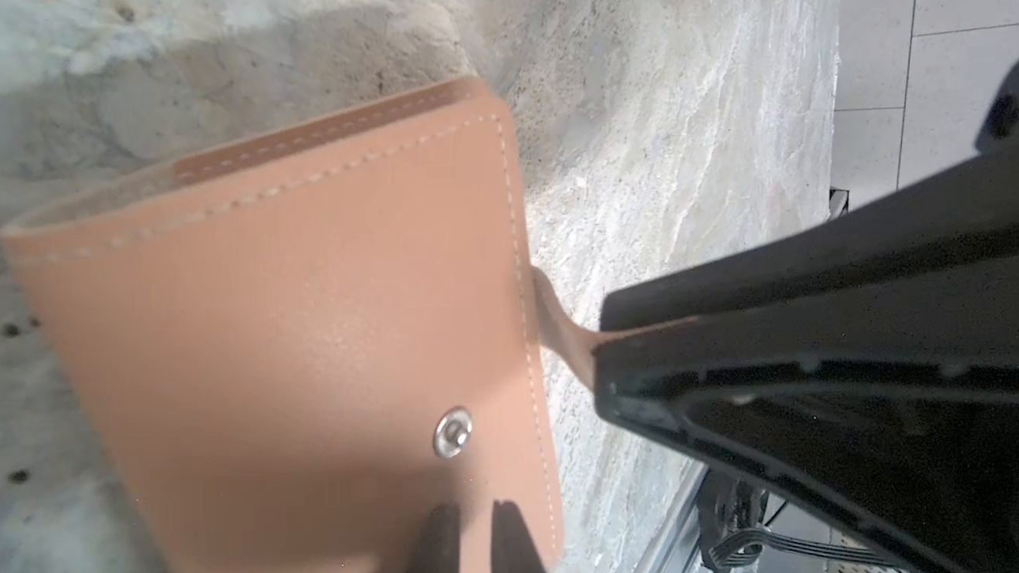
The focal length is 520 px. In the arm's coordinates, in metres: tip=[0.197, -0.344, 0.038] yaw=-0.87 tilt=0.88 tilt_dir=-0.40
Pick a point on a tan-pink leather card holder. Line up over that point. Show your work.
Tan-pink leather card holder: at (282, 297)
Spot straight below the gripper: (367, 467)
Offset right in the image ≈ -0.028 m
Offset up in the image ≈ 0.044 m
Image right, in the arm's axes = (cos(yaw), sin(yaw)) = (cos(-0.87), sin(-0.87)) = (0.645, -0.764)
Image up, in the arm's axes = (-sin(yaw), cos(yaw)) = (0.764, 0.645)
Move = offset right × image right + offset up × image up = -0.028 × (0.645, -0.764) + 0.044 × (0.764, 0.645) = (0.016, 0.050) m
Goal = tip + move = (0.197, -0.344) + (0.016, 0.050) = (0.213, -0.294) m
Distance to move = √(0.016² + 0.050²) = 0.052 m
Lined up already (within 0.02 m)? 0.052 ≥ 0.02, so no
